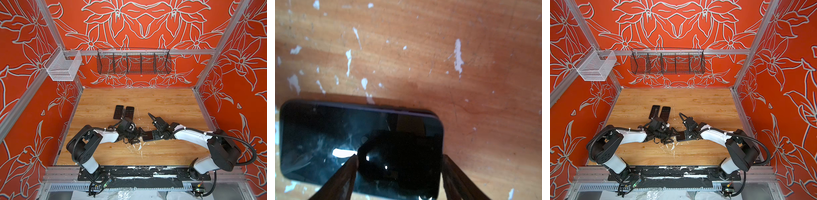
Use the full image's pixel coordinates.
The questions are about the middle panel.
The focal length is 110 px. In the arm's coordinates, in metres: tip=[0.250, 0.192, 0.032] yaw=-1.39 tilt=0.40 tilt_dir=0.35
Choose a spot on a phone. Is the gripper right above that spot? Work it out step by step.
Phone: at (320, 138)
Where the gripper would land: (398, 157)
Gap right in the picture: about -0.073 m
Gap up in the picture: about 0.013 m
Picture right, in the arm's axes = (cos(yaw), sin(yaw)) = (cos(-1.39), sin(-1.39)) = (0.180, -0.984)
Picture up, in the arm's axes = (-sin(yaw), cos(yaw)) = (0.984, 0.180)
Move = gap right * picture right + gap up * picture up = -0.073 * (0.180, -0.984) + 0.013 * (0.984, 0.180) = (0.000, 0.074) m
Goal = tip + move = (0.250, 0.192) + (0.000, 0.074) = (0.250, 0.266) m
Length of the move = sqrt(0.000^2 + 0.074^2) = 0.074 m
Lined up (within 0.02 m)? 0.074 >= 0.02, so no
